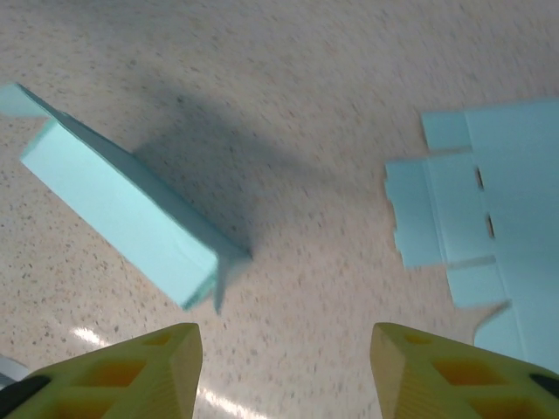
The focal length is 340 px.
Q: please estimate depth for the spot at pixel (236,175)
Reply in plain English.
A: Maybe 32.0 cm.
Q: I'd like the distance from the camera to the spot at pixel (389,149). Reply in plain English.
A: Somewhere near 32.0 cm.
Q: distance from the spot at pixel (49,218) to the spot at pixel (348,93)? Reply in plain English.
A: ~30.8 cm
